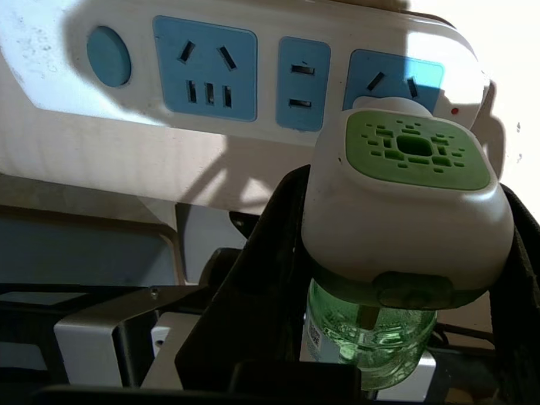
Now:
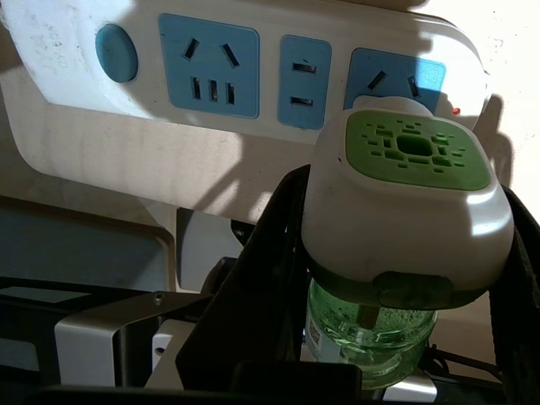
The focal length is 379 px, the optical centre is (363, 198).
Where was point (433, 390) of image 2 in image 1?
[432, 362]
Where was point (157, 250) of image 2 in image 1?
[162, 247]
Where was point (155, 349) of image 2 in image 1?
[155, 342]
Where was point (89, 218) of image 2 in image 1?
[91, 220]
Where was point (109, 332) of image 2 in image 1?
[108, 328]
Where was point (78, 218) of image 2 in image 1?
[80, 221]
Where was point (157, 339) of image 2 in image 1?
[156, 332]
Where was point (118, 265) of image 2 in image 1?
[124, 264]
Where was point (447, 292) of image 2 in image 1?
on the gripper
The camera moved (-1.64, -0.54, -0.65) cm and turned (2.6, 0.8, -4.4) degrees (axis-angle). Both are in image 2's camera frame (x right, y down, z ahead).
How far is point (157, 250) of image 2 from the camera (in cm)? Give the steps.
In image 1: (162, 247)
Lens distortion: small
With the camera's turn undone = (162, 247) rotated by (-2.6, -0.8, 4.4) degrees = (150, 249)
Shift in x = 150 − 157 = -7 px, too small to triangulate
Estimated depth ≈ 98.3 cm
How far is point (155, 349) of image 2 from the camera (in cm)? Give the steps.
In image 1: (155, 342)
Lens distortion: small
With the camera's turn undone = (155, 342) rotated by (-2.6, -0.8, 4.4) degrees = (133, 346)
Shift in x = 133 − 155 = -22 px
Pixels from centre = 133 − 363 = -230 px
Depth = (focal length × move right − pixels from centre × move ahead) / shift = (379 × (-1.64) − (-230) × (-0.65)) / (-22) = (-621.56 − 149.5) / (-22) = -771.06 / (-22) = 35.0 cm
